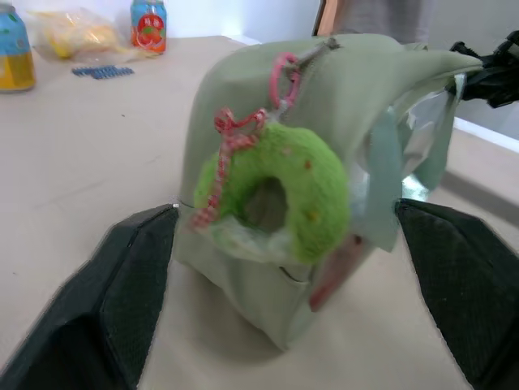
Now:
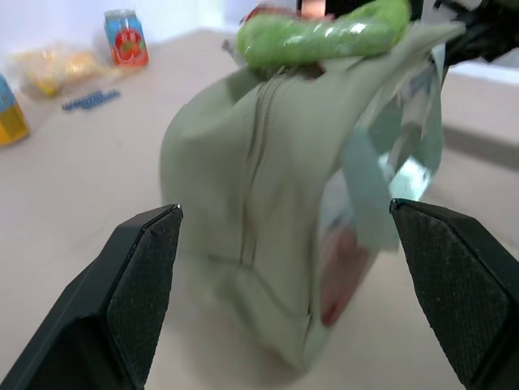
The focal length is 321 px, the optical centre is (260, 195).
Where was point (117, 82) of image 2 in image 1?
[130, 62]
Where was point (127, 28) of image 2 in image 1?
[153, 13]
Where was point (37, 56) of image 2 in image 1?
[59, 17]
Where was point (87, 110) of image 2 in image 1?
[96, 79]
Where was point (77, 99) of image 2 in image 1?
[89, 67]
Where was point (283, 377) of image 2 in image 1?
[260, 354]
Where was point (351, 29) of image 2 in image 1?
moved
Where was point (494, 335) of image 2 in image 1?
on the gripper
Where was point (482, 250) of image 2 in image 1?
on the gripper
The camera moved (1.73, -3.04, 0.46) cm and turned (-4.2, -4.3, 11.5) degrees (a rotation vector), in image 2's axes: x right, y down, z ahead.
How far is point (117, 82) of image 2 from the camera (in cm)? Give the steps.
In image 1: (130, 62)
Lens distortion: small
With the camera's turn undone = (130, 62) rotated by (4.2, 4.3, -11.5) degrees = (128, 65)
Disparity in y = 65 - 82 = -17 px
Pixels from centre = 65 - 195 = -130 px
Depth = (focal length * move down - pixels from centre * move ahead) / disparity = (321 * (-3.04) - (-130) * 0.46) / (-17) = (-975.84 - (-59.8)) / (-17) = -916.04 / (-17) = 53.9 cm
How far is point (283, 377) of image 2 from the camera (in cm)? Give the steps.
In image 1: (260, 354)
Lens distortion: small
With the camera's turn undone = (260, 354) rotated by (4.2, 4.3, -11.5) degrees = (312, 321)
Disparity in y = 321 - 377 = -56 px
Pixels from centre = 321 - 195 = 126 px
Depth = (focal length * move down - pixels from centre * move ahead) / disparity = (321 * (-3.04) - 126 * 0.46) / (-56) = (-975.84 - 57.96) / (-56) = -1033.8 / (-56) = 18.5 cm
